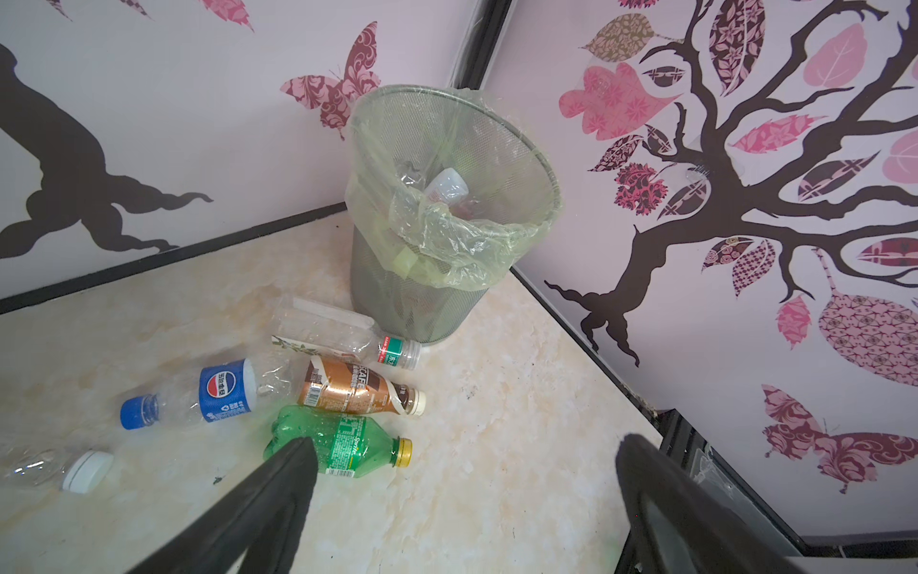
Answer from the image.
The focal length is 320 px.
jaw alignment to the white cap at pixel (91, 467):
35.0 centimeters left, 20.1 centimeters down.
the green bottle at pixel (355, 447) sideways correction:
12.1 centimeters left.
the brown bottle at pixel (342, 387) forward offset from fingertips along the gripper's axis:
23.7 centimeters.
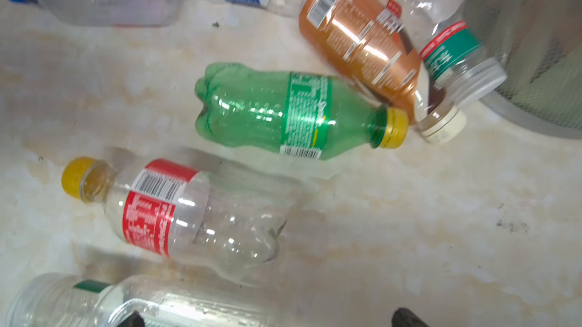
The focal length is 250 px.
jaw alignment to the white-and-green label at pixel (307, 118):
3.0 centimeters right, 4.4 centimeters up.
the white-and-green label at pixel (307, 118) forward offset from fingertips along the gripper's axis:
11.5 centimeters.
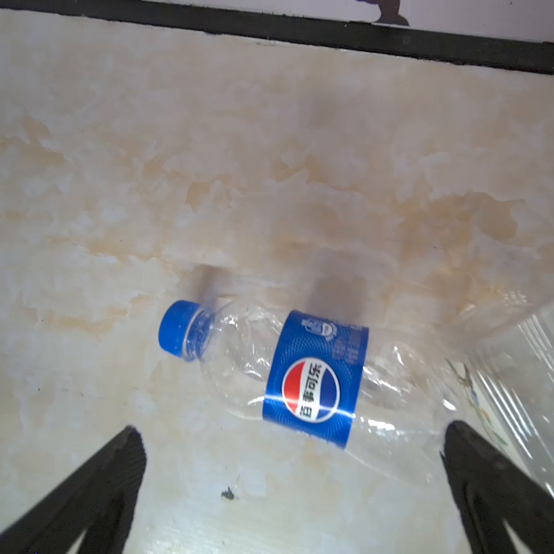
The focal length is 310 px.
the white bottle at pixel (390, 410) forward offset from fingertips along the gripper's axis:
7.0 centimeters.
